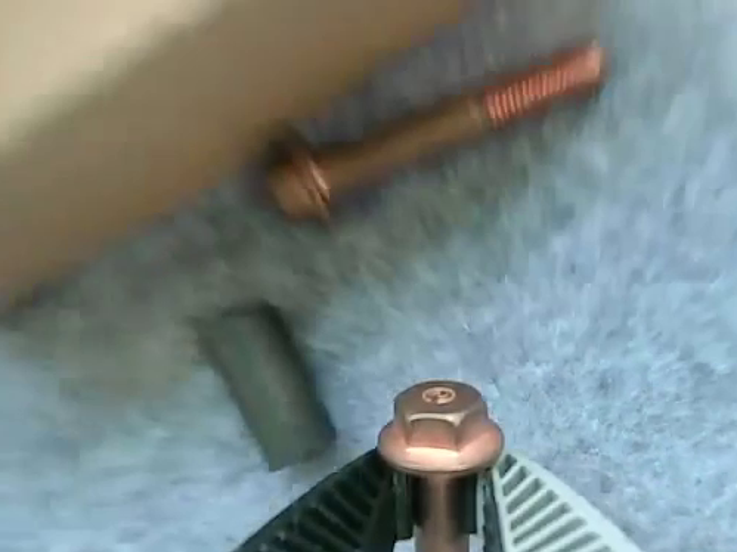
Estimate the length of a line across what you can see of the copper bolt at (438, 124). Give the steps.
Real size ≈ 7.0 cm
Endpoints: (277, 200), (600, 49)
Apparent size = √((600 − 277)² + (200 − 49)²) = 357 px
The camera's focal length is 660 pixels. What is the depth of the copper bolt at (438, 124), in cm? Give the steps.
Distance from the camera = focal length × real size ÷ apparent size = 660 × 7.0 ÷ 357 = 12.9 cm
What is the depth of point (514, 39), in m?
0.137
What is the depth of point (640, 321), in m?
0.145
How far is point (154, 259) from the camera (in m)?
0.152
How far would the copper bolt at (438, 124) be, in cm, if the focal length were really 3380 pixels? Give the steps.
Distance from the camera = focal length × real size ÷ apparent size = 3380 × 7.0 ÷ 357 = 66.3 cm
